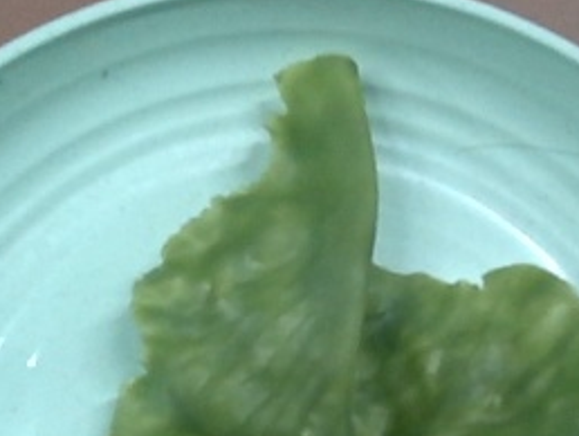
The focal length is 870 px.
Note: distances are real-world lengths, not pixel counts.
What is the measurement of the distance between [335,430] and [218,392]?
0.82 inches

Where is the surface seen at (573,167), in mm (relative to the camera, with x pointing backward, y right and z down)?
(-173, 58, -10)

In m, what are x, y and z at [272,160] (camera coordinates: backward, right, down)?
(-0.164, -0.003, -0.011)

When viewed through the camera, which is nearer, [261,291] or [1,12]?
[261,291]

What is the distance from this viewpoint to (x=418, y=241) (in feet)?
0.560

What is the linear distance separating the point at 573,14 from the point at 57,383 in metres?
0.144

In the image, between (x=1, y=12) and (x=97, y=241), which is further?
(x=1, y=12)

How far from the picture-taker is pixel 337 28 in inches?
6.86

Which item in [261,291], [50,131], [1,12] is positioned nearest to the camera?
[261,291]

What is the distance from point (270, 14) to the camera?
0.567 ft

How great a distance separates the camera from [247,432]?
0.487 feet

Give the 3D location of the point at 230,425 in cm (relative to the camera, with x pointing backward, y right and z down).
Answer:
(-14.9, -1.0, 3.5)

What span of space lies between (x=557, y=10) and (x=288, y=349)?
114 millimetres

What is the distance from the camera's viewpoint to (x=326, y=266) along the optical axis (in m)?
0.151

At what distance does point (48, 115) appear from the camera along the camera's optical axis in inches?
6.69

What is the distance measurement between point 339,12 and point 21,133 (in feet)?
0.215

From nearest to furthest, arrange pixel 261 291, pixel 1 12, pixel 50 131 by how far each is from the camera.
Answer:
1. pixel 261 291
2. pixel 50 131
3. pixel 1 12

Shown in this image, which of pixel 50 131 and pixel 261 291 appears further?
pixel 50 131

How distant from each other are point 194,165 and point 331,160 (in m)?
0.031

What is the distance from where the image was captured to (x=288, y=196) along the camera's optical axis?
158mm

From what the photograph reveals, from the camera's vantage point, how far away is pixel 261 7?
172mm

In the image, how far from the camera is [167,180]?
17.6cm

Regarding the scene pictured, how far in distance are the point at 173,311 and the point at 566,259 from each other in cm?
7.9
